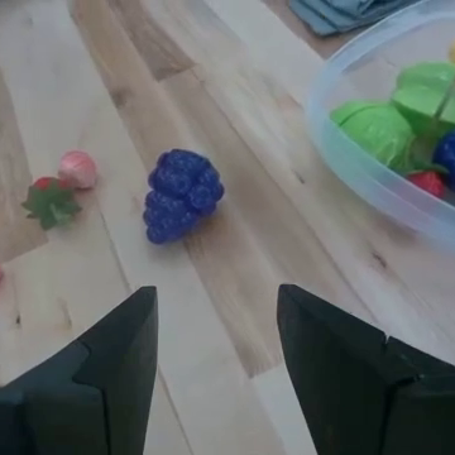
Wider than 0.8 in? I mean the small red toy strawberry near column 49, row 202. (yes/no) Yes
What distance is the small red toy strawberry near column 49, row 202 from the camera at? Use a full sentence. The range from the camera to the small red toy strawberry near column 49, row 202 is 11.4 in.
